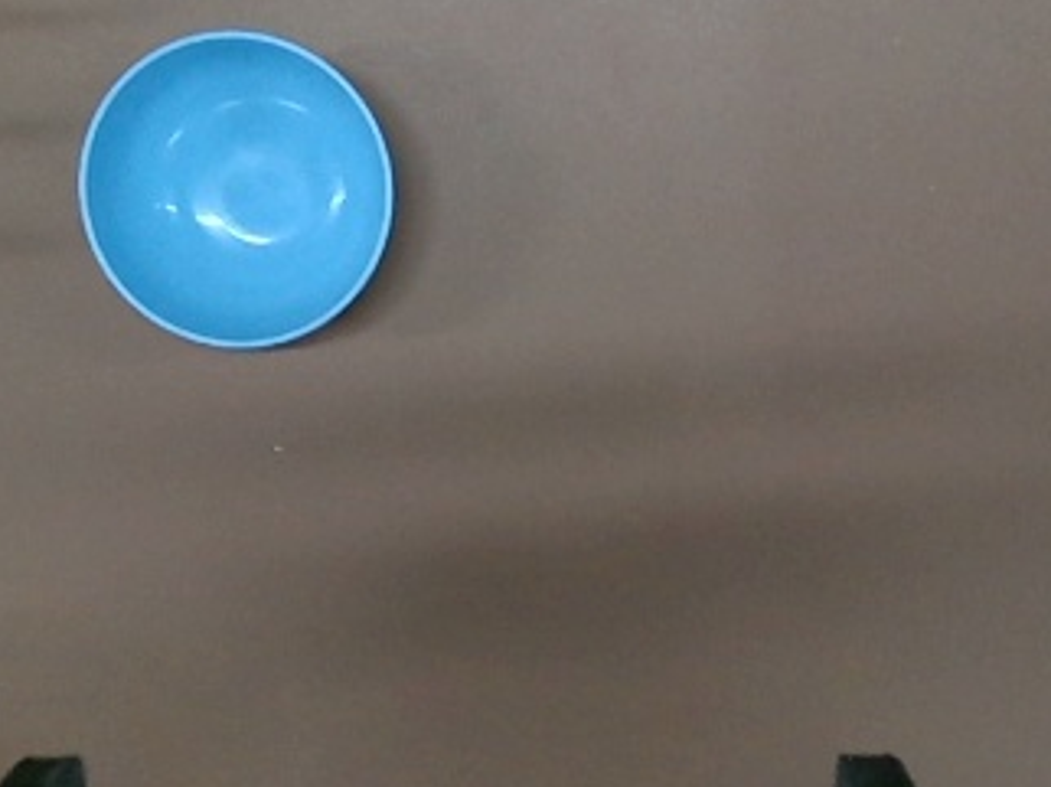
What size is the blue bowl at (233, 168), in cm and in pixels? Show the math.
Actual span ≈ 13.8 cm
Opposite edges: (210, 32), (262, 345)
Span in the image = sqrt((262 - 210)^2 + (345 - 32)^2) = 317 px
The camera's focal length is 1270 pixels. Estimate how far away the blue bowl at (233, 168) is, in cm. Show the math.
Distance = focal length * actual span / span in the image = 1270 * 13.8 / 317 = 55.3 cm
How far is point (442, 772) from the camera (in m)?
0.618
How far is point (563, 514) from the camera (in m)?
0.600
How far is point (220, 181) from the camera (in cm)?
57.7
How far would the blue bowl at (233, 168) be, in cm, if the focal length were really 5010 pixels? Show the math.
Distance = focal length * actual span / span in the image = 5010 * 13.8 / 317 = 218.1 cm
